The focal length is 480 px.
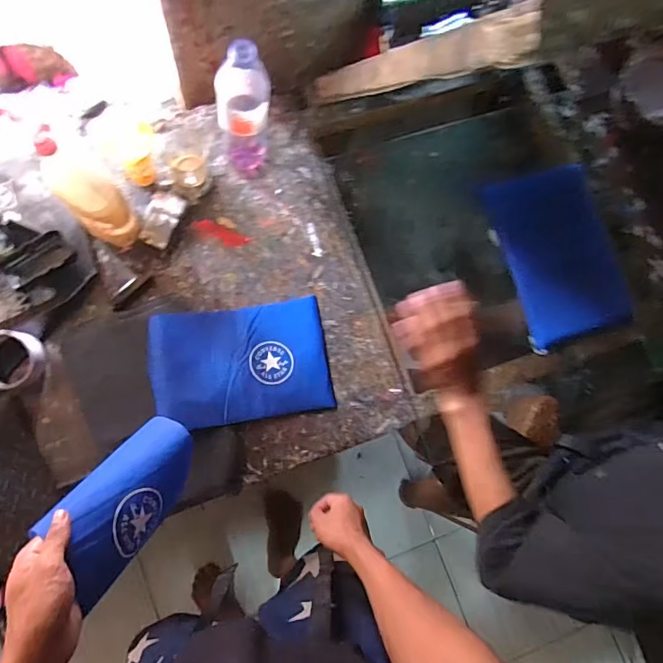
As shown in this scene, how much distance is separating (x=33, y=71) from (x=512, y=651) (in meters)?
1.968

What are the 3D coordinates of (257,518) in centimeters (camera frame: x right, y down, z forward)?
(-21.5, 54.1, 132.4)

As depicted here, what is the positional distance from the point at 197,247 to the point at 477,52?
0.522 meters

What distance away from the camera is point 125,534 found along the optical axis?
1.527 feet

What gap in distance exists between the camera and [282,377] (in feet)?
2.542

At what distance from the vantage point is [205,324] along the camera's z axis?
769 millimetres

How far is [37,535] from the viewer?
1.348ft

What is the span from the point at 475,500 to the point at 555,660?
3.448 feet

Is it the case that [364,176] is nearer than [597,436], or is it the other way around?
[597,436]

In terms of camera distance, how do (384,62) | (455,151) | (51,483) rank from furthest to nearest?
1. (455,151)
2. (51,483)
3. (384,62)

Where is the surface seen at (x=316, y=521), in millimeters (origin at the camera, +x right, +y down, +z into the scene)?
(-22, 260, 628)

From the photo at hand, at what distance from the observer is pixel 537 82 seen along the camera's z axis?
3.052 ft

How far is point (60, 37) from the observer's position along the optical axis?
1550mm

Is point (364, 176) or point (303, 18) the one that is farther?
point (364, 176)

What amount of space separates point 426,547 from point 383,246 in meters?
0.840

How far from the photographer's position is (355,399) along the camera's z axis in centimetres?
79.7

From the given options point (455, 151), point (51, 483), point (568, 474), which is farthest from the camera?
point (455, 151)

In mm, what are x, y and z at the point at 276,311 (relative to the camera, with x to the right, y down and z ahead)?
(-93, -29, 795)

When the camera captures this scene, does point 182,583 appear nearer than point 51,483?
No

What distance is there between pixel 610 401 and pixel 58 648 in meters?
0.819

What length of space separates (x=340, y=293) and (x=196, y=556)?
0.909m

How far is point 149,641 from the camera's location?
689 mm

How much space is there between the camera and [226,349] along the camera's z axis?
768 mm
